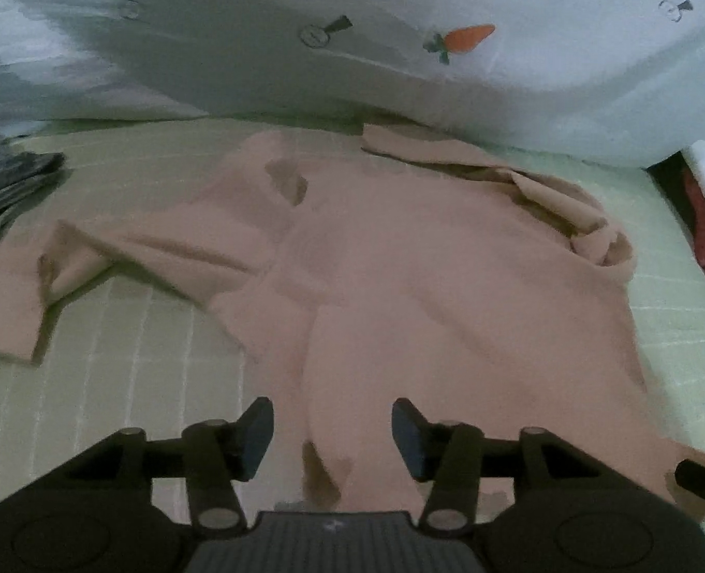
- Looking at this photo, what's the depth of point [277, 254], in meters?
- approx. 0.301m
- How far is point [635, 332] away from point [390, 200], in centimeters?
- approx. 27.1cm
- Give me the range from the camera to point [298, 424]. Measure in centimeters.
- approx. 23.0cm
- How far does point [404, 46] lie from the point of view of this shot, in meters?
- approx. 0.316m
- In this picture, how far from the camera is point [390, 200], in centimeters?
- approx. 35.0cm
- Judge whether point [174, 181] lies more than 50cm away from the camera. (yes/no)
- no
